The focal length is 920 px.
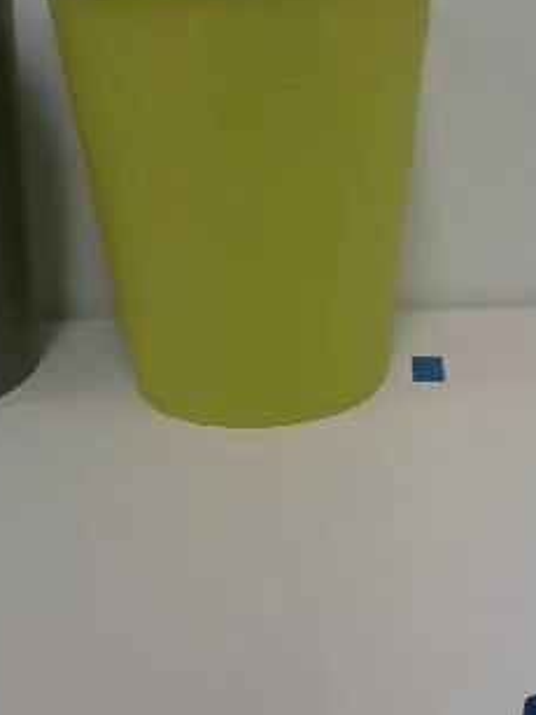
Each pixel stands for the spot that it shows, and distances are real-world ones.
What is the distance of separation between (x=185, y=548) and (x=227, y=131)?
0.193m

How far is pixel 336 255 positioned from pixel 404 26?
0.358 ft

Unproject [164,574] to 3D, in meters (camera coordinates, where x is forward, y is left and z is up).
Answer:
(0.387, 0.045, -0.094)

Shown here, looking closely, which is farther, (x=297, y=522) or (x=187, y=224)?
(x=187, y=224)

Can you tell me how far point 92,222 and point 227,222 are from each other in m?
0.234

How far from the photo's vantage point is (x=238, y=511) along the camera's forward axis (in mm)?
432

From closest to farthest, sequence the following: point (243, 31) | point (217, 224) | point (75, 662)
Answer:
point (75, 662) < point (243, 31) < point (217, 224)

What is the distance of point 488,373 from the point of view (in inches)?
22.43

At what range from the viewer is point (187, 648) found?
34.2 centimetres

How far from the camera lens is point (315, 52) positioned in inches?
16.70

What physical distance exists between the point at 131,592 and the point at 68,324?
1.138 ft

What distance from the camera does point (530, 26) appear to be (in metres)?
0.598

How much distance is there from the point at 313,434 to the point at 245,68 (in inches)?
7.54

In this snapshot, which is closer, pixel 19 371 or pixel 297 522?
pixel 297 522

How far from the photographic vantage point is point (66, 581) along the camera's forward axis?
1.264 feet

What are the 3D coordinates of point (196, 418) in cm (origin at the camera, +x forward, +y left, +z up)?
(52.2, 4.1, -3.5)

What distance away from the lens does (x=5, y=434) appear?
519 mm

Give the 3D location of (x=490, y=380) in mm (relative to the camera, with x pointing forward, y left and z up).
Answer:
(559, -131, -15)

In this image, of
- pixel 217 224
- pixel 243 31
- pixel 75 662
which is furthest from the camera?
pixel 217 224

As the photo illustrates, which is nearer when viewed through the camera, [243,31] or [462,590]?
[462,590]

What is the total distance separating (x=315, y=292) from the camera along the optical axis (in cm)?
48.3

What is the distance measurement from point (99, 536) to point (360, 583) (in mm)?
124

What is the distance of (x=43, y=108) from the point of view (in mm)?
627
